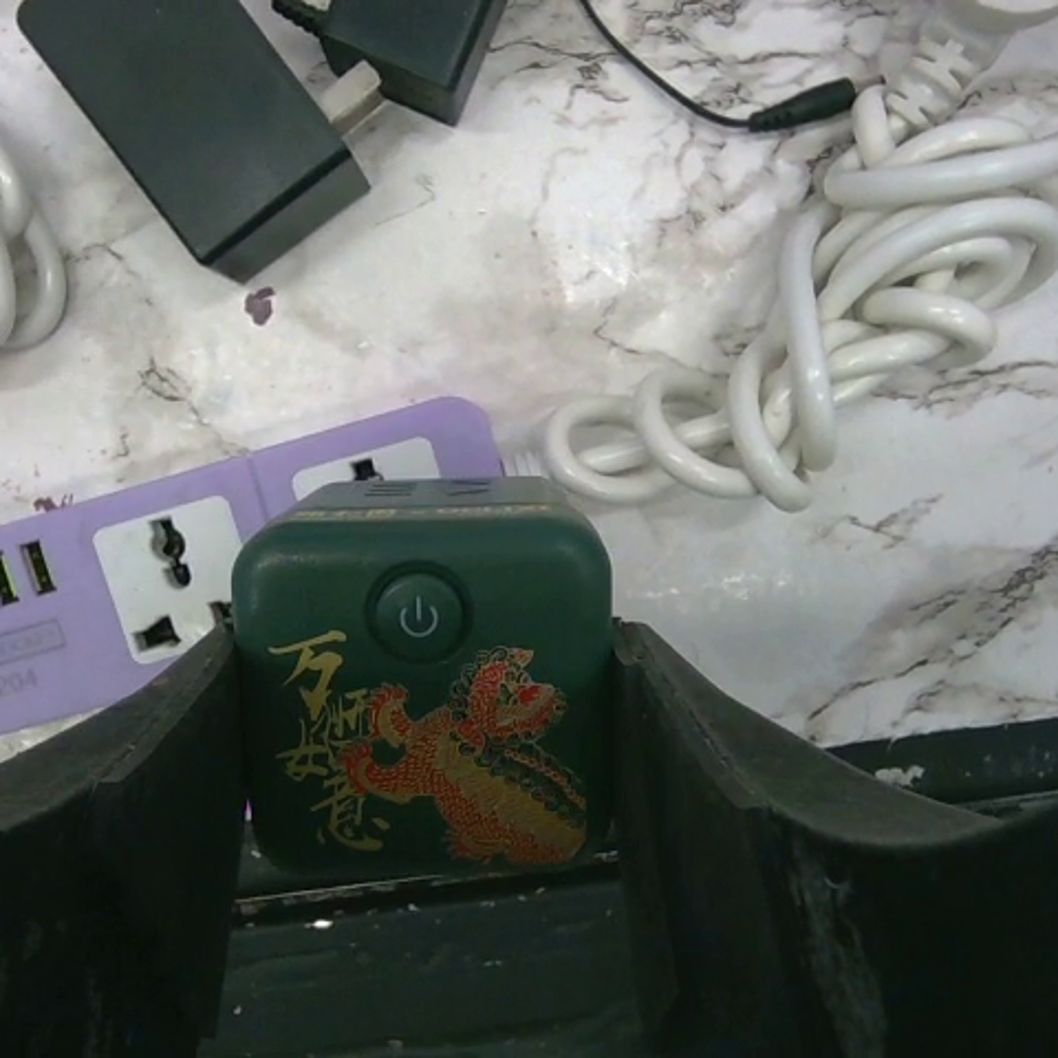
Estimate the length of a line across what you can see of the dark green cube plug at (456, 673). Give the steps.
True size ≈ 5.4 cm
Edge pixels: (242, 683), (612, 667)
Size in the image = √((612 − 242)² + (683 − 667)²) = 370 px
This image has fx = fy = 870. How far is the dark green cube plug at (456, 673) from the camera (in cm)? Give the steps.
Distance = focal length × true size / size in the image = 870 × 5.4 / 370 = 12.7 cm
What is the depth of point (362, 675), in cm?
12.4
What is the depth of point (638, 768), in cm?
11.8
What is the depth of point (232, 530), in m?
0.204
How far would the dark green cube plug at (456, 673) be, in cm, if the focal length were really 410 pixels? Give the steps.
Distance = focal length × true size / size in the image = 410 × 5.4 / 370 = 6.0 cm
